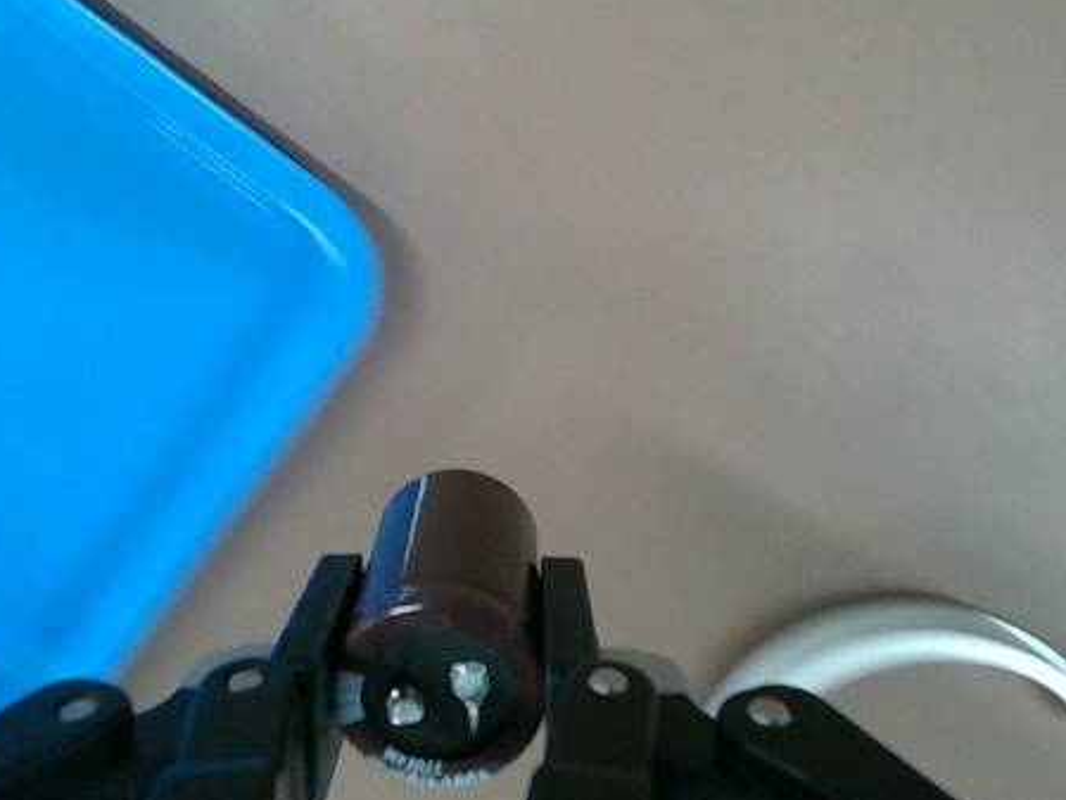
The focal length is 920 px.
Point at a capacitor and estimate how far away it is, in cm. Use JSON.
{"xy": [447, 606], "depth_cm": 12.7}
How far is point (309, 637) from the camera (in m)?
0.132
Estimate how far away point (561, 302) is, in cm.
33.2
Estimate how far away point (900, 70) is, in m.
0.313
